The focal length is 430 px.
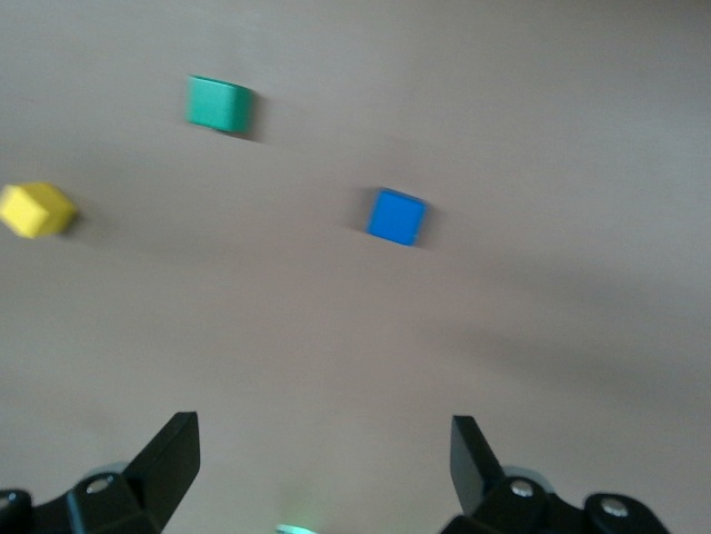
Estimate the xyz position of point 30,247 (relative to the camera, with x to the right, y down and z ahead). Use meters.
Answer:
(-0.465, -0.030, 0.603)

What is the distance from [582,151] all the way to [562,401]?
0.310 meters

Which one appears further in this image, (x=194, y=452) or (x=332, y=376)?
(x=332, y=376)

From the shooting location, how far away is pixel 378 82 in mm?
476

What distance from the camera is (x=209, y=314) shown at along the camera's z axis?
0.591m

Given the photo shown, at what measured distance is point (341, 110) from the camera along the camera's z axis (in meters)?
0.490

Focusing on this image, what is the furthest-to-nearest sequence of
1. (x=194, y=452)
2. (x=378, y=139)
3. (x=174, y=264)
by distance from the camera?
(x=174, y=264) → (x=378, y=139) → (x=194, y=452)

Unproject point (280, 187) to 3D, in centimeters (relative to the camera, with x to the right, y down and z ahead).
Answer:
(-9.5, -9.9, 52.6)

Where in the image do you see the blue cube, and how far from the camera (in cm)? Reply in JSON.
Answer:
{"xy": [397, 217], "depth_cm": 46.7}

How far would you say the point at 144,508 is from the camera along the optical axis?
11.4 centimetres

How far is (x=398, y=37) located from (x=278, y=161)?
0.193m

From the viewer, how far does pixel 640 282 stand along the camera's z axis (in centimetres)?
49.4

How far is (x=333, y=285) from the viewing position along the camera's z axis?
55.1 centimetres

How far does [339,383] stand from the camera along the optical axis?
59.1 centimetres

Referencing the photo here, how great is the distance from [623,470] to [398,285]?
39.0 cm

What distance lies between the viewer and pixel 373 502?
640mm

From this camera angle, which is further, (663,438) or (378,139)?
(663,438)

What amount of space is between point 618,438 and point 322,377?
0.395 metres
